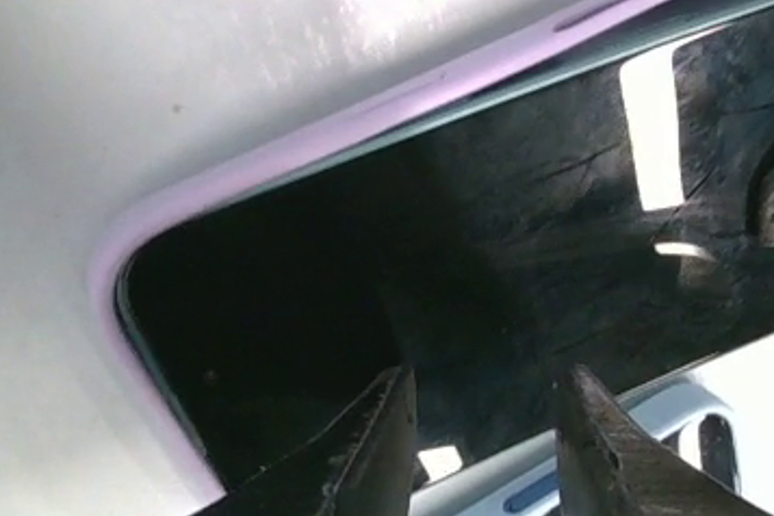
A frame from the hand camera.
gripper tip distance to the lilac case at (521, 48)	6 centimetres.
